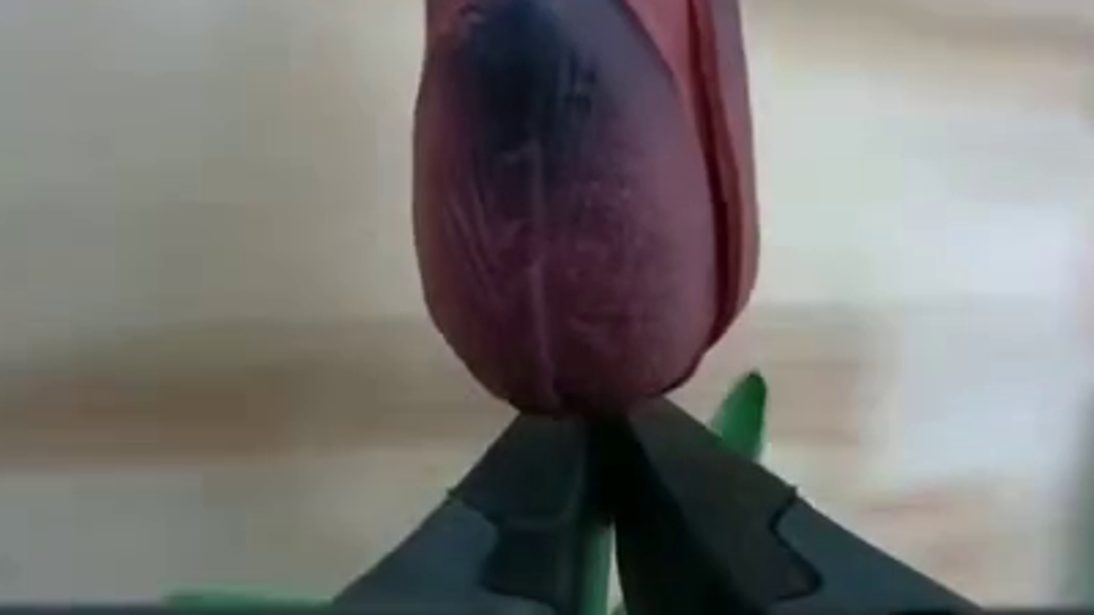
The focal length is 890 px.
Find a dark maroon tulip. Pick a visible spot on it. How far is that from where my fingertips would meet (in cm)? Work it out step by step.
Where the fingertips would meet: at (598, 420), depth: about 11.0 cm
Dark maroon tulip: at (578, 176), depth: about 7.6 cm
Forward = object depth - fingertip depth = 7.6 - 11.0 = -3.4 cm
Right of the fingertips: about -0.5 cm
Down from the fingertips: about -2.7 cm
Distance = sqrt(forward^2 + right^2 + down^2) = sqrt((-3.4)^2 + (-0.5)^2 + (-2.7)^2) = 4.4 cm
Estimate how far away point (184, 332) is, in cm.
11.4
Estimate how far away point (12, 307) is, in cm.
10.3
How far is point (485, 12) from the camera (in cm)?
7.5
